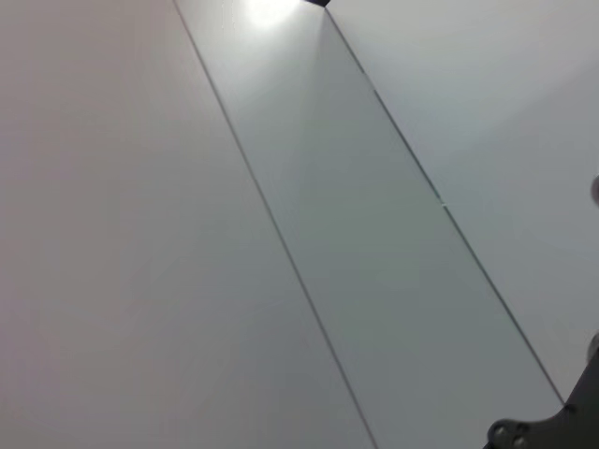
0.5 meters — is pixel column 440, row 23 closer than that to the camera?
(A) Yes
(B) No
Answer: (B)
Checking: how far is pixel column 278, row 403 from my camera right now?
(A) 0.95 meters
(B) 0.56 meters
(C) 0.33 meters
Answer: (B)
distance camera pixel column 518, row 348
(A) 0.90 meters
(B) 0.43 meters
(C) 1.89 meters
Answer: (A)
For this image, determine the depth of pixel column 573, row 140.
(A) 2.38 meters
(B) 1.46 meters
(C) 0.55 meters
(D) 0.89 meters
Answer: (D)
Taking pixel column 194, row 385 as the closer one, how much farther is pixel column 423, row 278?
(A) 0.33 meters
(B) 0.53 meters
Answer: (A)
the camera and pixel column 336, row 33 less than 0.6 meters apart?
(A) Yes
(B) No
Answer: (B)
